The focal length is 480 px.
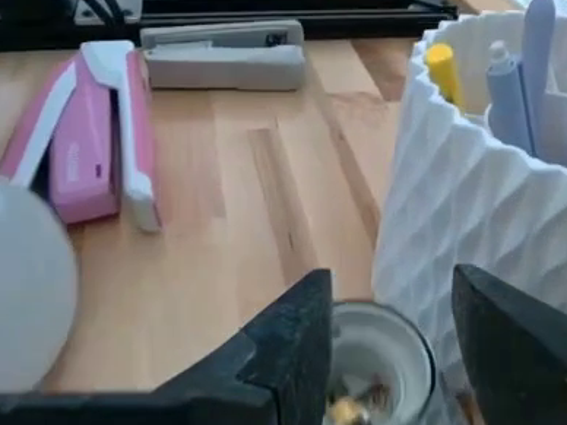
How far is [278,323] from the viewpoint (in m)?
0.076

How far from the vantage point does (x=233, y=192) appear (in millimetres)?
287

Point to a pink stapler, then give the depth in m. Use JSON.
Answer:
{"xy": [85, 136], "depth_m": 0.278}

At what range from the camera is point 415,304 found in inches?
7.02

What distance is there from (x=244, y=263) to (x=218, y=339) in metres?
0.045

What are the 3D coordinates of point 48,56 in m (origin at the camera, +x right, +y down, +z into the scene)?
(-0.187, -0.126, 0.406)

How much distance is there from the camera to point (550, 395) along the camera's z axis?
0.059m

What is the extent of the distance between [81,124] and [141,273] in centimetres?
10.0

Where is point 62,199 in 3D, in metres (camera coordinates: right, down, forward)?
(-0.110, -0.007, 0.253)

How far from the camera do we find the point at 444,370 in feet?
0.599

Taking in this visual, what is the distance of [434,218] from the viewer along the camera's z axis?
147mm

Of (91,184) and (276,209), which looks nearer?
(91,184)

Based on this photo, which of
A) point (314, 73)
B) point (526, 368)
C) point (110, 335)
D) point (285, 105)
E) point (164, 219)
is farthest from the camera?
point (314, 73)

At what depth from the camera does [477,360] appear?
8.5 cm

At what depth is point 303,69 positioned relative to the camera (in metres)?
0.363

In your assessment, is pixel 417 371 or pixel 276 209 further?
pixel 276 209

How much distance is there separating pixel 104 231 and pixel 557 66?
9.11 inches

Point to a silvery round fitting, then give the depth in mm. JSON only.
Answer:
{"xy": [374, 380], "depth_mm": 128}

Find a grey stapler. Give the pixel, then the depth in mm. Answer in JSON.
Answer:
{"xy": [224, 53], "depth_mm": 364}

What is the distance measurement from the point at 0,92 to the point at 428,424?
0.361 meters
